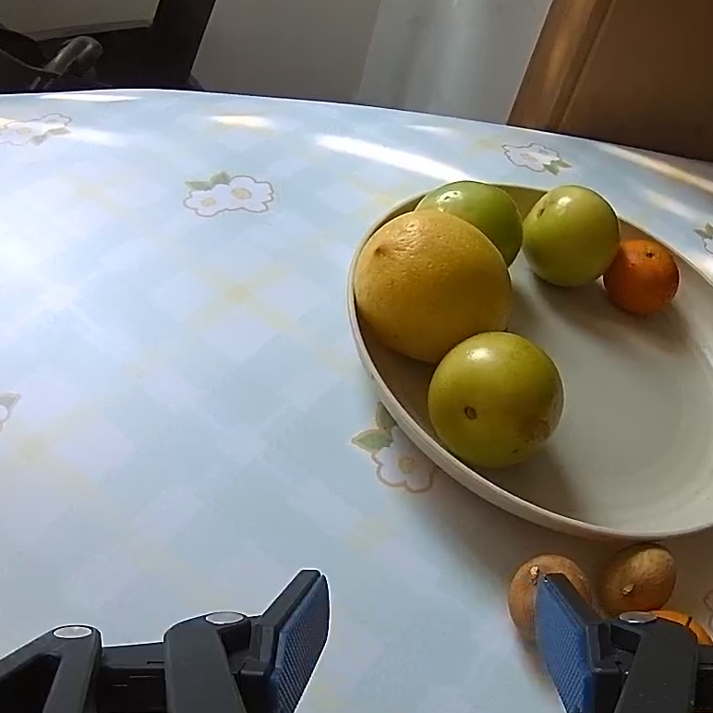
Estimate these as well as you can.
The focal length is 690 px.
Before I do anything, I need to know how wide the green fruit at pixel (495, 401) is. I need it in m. 0.046
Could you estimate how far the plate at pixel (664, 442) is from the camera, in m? 0.286
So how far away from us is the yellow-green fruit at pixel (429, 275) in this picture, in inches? 9.3
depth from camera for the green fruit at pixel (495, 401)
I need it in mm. 224
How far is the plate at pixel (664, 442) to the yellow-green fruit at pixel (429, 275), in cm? 12.7
